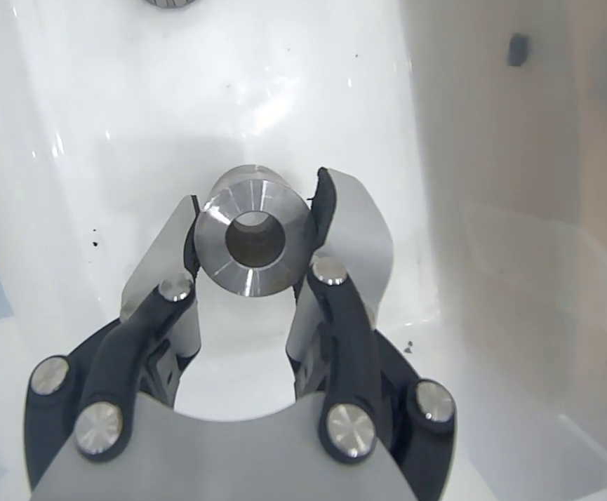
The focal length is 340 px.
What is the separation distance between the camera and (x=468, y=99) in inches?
5.14

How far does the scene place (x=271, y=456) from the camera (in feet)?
0.197

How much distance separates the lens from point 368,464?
0.202 ft

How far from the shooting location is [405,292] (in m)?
0.184

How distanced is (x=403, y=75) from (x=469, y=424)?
18.5 cm

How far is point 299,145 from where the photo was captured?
150 mm

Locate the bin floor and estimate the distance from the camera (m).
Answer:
[295,74], 0.139 m

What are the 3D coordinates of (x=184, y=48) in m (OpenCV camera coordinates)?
(-0.051, -0.087, 0.127)

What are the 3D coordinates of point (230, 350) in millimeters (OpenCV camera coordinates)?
(-39, 52, 178)

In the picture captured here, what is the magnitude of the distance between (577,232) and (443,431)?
75 mm

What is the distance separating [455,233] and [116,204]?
157mm

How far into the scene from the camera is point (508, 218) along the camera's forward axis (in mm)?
133

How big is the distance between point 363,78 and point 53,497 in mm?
163

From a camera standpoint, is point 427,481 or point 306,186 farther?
point 306,186

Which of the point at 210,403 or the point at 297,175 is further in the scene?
the point at 210,403

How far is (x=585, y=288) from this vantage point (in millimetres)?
112

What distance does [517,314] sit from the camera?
0.145 metres

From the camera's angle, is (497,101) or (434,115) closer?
(497,101)

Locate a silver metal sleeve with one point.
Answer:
(252,252)
